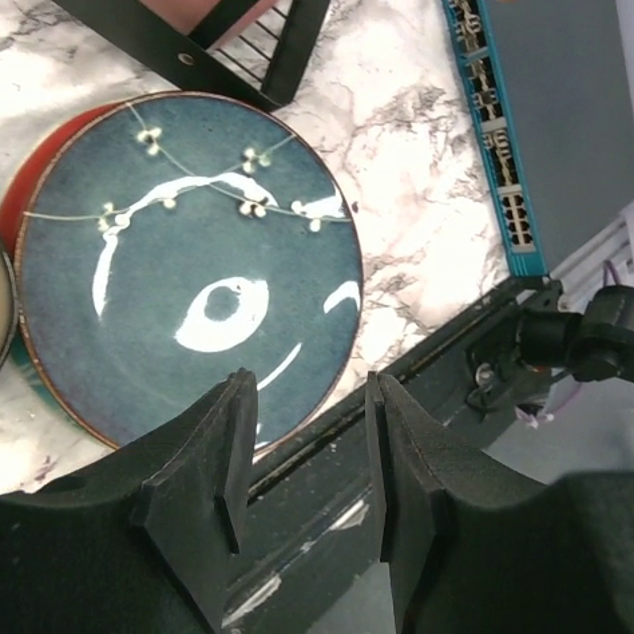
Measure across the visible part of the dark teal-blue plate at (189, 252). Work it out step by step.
Actual span ≈ 20.8 cm
Edge pixels: (16, 269), (361, 269)
Span in pixels = 361 - 16 = 345 px
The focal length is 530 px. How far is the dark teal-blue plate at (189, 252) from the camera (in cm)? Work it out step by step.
Distance from the camera = focal length × actual span / span in pixels = 530 × 20.8 / 345 = 32.0 cm
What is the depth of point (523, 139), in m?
0.523
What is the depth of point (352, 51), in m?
0.433
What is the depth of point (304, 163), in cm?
33.7
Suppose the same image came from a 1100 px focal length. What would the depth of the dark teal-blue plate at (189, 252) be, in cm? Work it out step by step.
Distance from the camera = focal length × actual span / span in pixels = 1100 × 20.8 / 345 = 66.3 cm
